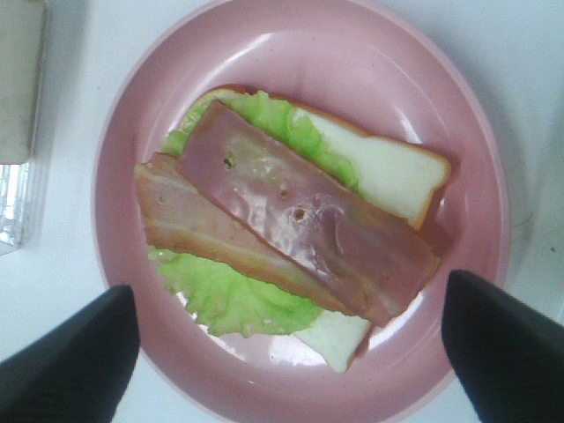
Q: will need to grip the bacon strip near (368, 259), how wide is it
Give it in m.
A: 0.04m.
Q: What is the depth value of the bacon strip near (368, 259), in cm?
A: 18cm.
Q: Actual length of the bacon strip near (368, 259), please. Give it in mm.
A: 122mm.
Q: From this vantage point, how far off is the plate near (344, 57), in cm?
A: 21cm.
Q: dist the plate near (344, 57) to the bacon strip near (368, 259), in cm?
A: 9cm.
